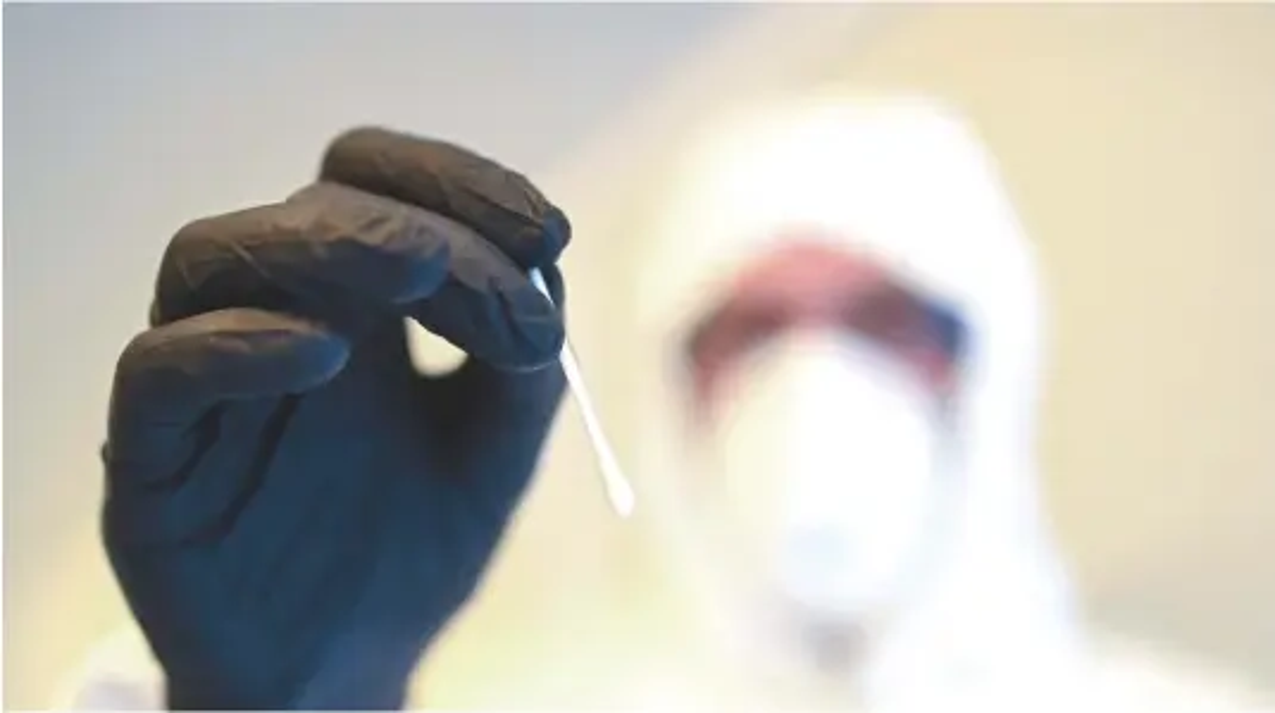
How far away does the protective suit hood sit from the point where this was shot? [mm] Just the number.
1040
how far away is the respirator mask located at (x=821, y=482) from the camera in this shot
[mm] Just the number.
999
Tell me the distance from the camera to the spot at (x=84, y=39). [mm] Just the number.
1072
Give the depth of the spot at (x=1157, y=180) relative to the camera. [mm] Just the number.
1130
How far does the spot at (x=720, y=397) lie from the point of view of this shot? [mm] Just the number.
1041
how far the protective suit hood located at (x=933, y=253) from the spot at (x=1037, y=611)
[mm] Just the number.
202
